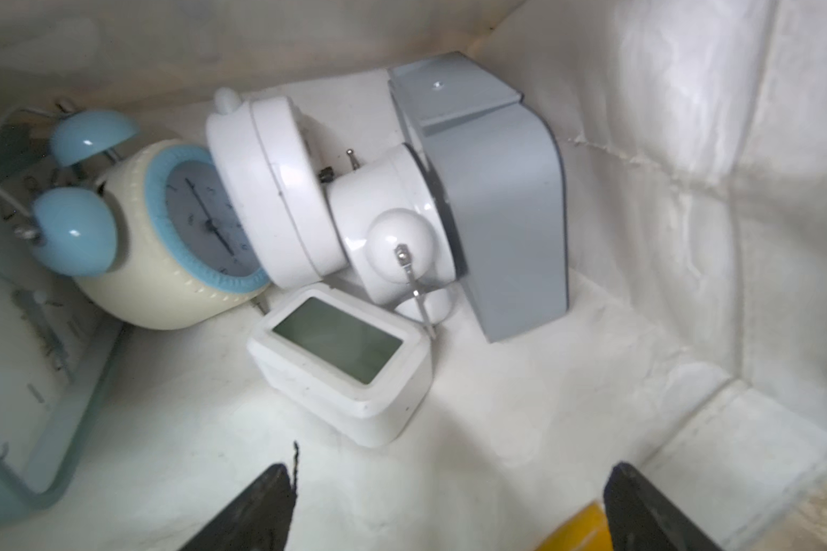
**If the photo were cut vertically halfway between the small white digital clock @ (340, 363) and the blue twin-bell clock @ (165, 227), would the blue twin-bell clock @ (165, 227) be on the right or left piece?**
Left

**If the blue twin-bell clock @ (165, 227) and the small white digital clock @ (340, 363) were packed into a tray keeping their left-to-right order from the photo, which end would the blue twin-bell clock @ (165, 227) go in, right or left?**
Left

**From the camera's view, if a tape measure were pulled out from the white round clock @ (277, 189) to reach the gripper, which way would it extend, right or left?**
Right

